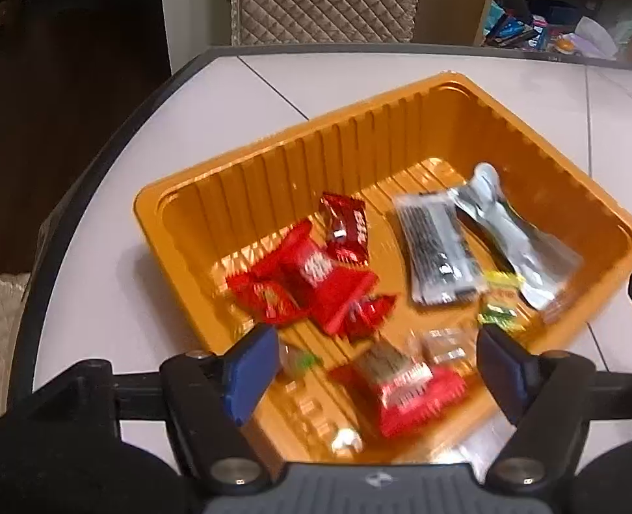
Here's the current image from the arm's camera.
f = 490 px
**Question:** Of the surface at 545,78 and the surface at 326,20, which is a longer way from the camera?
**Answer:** The surface at 326,20

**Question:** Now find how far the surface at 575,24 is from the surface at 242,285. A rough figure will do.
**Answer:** 47 in

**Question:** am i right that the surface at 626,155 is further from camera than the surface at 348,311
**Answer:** Yep

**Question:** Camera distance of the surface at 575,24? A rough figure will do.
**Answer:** 41 in

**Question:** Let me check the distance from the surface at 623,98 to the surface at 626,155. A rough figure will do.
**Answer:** 5 in

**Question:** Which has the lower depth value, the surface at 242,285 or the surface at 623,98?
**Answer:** The surface at 242,285

